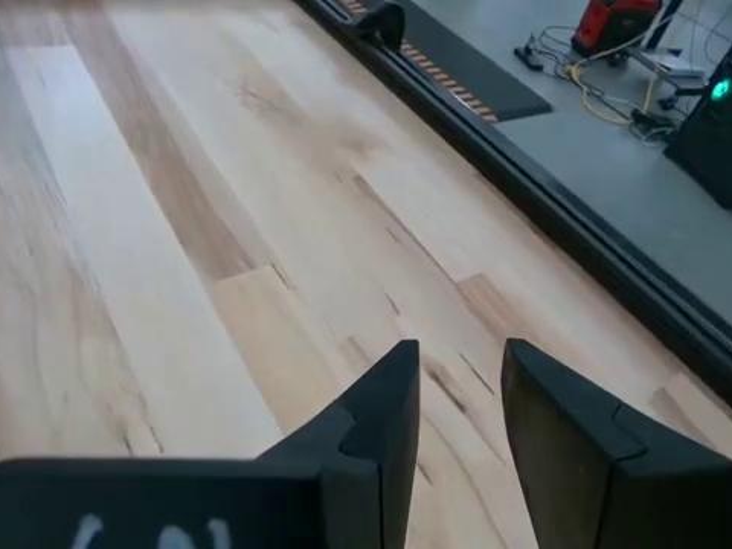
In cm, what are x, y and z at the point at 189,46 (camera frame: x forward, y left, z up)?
(43.9, 14.9, 19.5)

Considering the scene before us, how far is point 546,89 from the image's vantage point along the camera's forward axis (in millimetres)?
2625

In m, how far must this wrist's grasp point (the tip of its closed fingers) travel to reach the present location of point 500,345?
0.174

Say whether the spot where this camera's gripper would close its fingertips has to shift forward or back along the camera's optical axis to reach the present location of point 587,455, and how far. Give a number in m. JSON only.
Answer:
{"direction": "back", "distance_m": 0.046}

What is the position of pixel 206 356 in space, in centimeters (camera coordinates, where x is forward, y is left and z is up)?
(23.9, 7.4, -3.8)

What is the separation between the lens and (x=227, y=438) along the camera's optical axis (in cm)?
21.4

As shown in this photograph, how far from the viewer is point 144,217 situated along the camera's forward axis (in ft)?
0.963

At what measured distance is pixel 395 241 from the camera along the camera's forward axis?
315mm

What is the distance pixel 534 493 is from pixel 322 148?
0.323m

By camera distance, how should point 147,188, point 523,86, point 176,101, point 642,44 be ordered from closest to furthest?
point 147,188, point 176,101, point 523,86, point 642,44

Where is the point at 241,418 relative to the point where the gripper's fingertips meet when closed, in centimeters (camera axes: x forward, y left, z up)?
(11.4, 7.5, -4.4)

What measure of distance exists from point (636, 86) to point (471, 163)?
317.3 centimetres

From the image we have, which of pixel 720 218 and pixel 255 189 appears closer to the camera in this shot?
pixel 255 189

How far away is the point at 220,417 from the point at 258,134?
0.220m

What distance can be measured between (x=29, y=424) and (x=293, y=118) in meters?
0.269

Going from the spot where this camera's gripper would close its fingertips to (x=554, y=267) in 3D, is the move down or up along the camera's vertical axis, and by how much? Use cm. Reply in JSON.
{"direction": "up", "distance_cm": 2.4}

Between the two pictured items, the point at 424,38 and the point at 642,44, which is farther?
the point at 642,44

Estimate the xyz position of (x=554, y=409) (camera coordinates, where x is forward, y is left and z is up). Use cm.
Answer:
(7.1, -2.8, -2.0)

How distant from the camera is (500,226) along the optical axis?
1.131ft

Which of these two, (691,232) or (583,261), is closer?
(583,261)

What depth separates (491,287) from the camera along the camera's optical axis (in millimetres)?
301

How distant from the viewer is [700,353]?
0.911ft

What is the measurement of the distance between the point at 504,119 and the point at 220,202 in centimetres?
221.4

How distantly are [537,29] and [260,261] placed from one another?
358.0 cm

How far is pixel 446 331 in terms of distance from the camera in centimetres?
27.2

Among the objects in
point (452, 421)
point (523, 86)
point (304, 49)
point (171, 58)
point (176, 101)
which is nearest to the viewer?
point (452, 421)

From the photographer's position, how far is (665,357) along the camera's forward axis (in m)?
0.285
